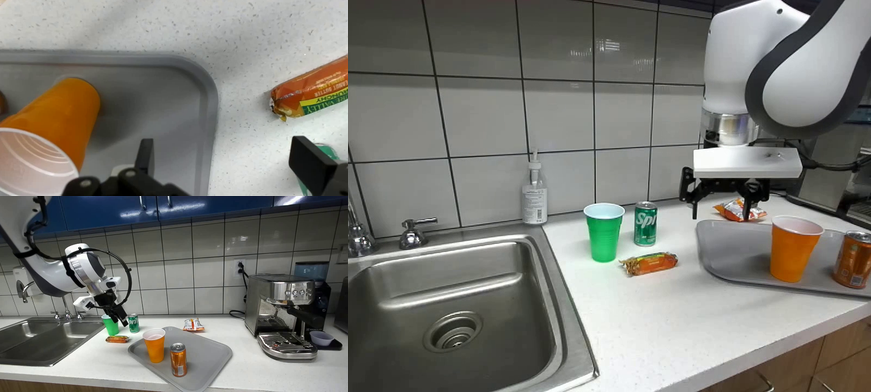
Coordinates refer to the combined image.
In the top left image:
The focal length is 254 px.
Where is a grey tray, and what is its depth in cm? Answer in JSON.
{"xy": [158, 101], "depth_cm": 31.1}
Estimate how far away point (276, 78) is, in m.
0.29
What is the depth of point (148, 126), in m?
0.34
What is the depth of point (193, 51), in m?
0.27
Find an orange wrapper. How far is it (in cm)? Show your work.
Pixel: (327, 80)
Endpoints: (328, 62), (343, 100)
Apparent size = √((343 − 328)² + (100 − 62)²) = 41 px
Real size ≈ 4.2 cm
Depth = focal length × real size ÷ apparent size = 254 × 4.2 ÷ 41 = 26.0 cm
